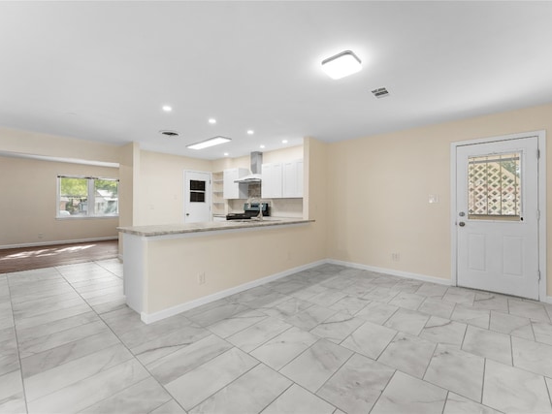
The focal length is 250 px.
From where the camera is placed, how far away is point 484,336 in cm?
244

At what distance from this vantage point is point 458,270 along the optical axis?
394 centimetres

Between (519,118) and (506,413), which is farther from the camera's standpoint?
(519,118)

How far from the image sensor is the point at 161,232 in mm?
2691

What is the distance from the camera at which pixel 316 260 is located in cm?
516

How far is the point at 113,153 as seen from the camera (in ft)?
18.3

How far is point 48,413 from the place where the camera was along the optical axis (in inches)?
58.2

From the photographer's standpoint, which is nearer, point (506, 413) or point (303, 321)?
point (506, 413)

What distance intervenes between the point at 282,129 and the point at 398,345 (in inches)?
139

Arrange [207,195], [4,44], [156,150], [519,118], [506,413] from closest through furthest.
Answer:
[506,413] → [4,44] → [519,118] → [156,150] → [207,195]

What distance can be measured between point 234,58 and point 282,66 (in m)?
0.46

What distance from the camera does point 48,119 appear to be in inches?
152

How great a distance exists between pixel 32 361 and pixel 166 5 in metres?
2.87

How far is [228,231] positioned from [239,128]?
1.92 meters

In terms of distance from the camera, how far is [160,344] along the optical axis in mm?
2244

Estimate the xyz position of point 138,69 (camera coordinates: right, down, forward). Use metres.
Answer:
(-1.35, -1.35, 2.44)

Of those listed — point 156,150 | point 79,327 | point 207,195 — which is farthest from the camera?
point 207,195

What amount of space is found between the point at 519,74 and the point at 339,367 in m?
3.26

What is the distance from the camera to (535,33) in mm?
1957

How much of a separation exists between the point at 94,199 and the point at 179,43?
854 cm

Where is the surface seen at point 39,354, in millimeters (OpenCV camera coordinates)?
(-1991, 1239, 2080)

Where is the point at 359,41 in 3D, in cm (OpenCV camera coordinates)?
(67, -133, 205)

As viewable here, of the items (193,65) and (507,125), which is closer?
(193,65)
